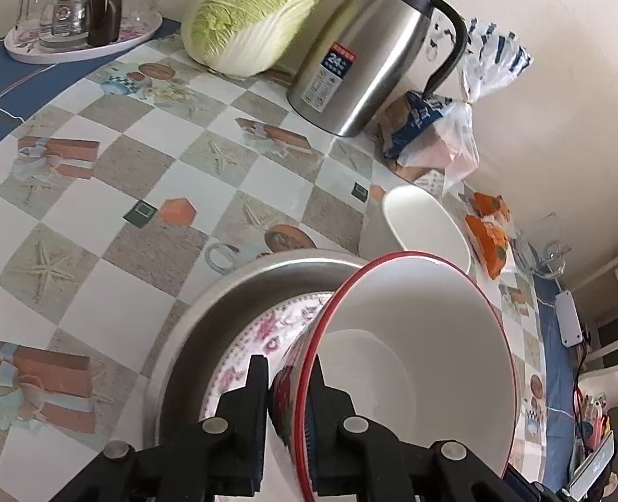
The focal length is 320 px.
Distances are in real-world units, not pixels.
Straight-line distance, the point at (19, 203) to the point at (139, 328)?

I'd say 156 mm.

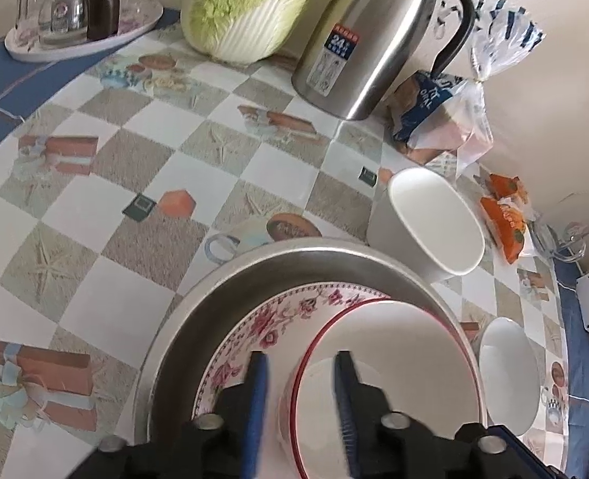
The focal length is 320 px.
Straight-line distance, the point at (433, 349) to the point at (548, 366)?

I'd say 355 mm.

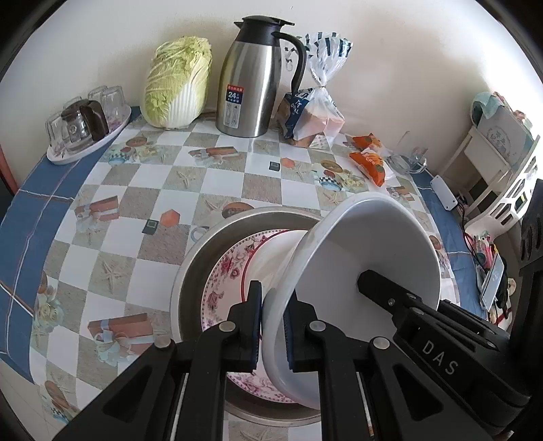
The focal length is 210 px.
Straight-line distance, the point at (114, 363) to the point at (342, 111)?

I'd say 718 mm.

